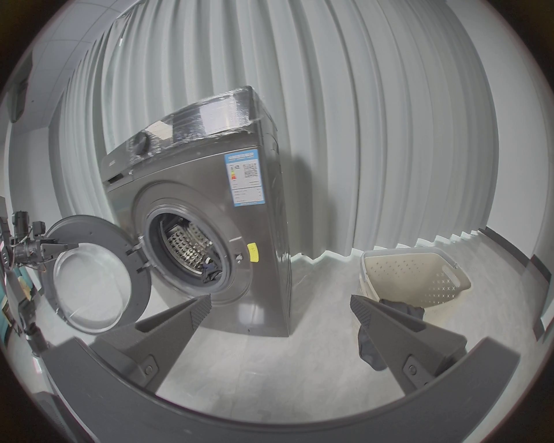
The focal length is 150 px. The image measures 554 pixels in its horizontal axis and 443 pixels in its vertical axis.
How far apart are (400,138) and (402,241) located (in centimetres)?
75.7

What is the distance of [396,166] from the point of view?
754mm

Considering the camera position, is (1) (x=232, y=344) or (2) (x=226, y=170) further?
(1) (x=232, y=344)

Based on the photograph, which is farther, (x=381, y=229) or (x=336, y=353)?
(x=381, y=229)

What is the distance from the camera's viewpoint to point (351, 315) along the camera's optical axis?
0.61 metres

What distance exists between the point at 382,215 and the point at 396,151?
1.426 ft

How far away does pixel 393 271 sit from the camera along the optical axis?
50.9cm

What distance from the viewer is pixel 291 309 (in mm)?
700

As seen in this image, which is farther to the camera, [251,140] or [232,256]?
[232,256]

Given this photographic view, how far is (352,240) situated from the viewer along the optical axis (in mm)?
982

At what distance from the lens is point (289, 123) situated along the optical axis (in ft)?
2.47

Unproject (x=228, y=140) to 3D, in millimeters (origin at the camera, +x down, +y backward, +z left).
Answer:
(-155, -260, 95)

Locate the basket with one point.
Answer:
(416,277)

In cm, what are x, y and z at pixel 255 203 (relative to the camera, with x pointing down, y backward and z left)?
(-3.6, -31.2, 4.7)

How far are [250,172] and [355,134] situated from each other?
28.36 inches

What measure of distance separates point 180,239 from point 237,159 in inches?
23.81

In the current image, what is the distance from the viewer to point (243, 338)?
567mm

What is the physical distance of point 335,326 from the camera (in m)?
0.58
